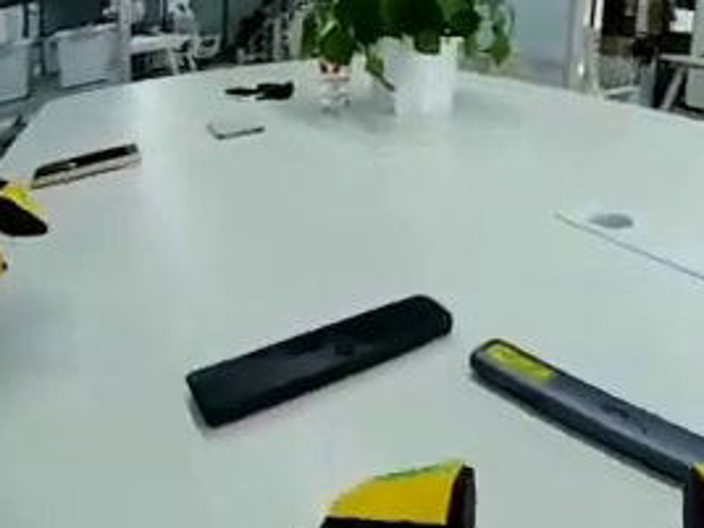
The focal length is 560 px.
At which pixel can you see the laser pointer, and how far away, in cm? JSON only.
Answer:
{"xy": [610, 408], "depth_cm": 21.9}

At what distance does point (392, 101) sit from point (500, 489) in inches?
29.88

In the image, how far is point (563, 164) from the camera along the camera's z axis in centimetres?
60.7

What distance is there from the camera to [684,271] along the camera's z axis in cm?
35.1

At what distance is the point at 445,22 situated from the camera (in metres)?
0.757

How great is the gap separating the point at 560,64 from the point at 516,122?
0.748m

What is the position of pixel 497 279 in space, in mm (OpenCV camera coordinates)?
(99, 11, 367)

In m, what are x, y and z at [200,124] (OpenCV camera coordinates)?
(-0.267, -0.219, 0.892)

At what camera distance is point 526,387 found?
24.6 centimetres

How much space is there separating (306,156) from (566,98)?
663mm

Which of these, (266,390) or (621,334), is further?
(621,334)

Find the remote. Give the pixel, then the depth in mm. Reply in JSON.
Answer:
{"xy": [321, 355], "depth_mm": 282}

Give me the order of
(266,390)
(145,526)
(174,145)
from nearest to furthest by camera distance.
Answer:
(145,526)
(266,390)
(174,145)

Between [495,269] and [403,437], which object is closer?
[403,437]

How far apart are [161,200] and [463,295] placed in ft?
1.165

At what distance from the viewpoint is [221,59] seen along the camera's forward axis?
594.2 centimetres

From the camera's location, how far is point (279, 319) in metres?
0.341

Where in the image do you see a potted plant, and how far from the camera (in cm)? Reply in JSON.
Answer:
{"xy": [403, 14], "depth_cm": 73.9}

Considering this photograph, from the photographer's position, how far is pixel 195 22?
5815 millimetres

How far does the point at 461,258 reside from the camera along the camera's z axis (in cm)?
40.0
